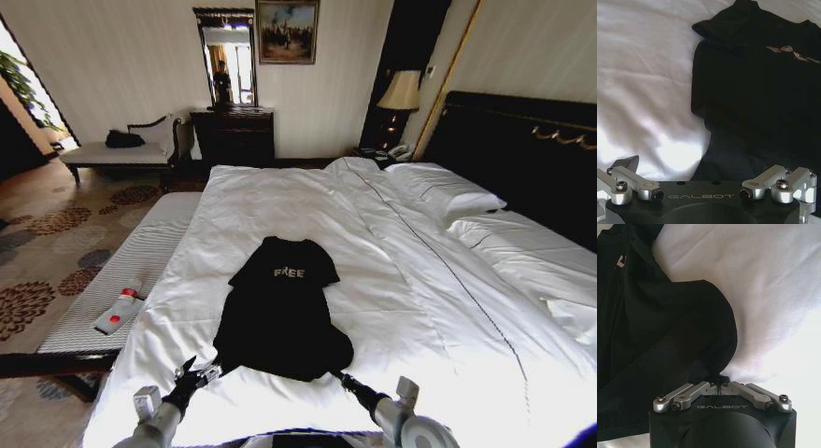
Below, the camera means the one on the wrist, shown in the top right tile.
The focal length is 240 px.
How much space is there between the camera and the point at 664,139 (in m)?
0.246

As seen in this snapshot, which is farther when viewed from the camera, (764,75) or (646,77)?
(764,75)

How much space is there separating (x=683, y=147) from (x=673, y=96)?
0.075m

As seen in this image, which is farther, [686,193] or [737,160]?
[737,160]

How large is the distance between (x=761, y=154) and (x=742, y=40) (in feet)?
0.922

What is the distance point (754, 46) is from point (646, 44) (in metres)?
0.243

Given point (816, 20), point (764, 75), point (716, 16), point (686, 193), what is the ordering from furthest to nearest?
point (816, 20) → point (716, 16) → point (764, 75) → point (686, 193)

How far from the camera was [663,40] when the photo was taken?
37.5 cm

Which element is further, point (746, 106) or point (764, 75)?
point (764, 75)

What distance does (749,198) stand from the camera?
0.128 metres

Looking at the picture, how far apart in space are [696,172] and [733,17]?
1.296 feet

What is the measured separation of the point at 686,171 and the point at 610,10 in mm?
321

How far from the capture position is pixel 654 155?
0.755 ft

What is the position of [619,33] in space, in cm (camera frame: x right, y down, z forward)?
(-13.6, -12.0, 35.1)

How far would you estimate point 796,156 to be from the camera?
282 millimetres

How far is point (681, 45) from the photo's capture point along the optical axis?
382 mm

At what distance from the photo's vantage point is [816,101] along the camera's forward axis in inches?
16.25

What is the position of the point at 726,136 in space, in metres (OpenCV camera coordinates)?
(0.019, 0.027, 0.266)

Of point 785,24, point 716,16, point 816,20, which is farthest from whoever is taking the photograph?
point 816,20

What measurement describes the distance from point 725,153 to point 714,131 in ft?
0.096

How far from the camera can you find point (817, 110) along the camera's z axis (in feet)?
1.275

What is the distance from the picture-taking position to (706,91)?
314 mm

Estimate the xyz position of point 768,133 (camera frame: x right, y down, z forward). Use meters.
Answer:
(0.071, 0.026, 0.299)
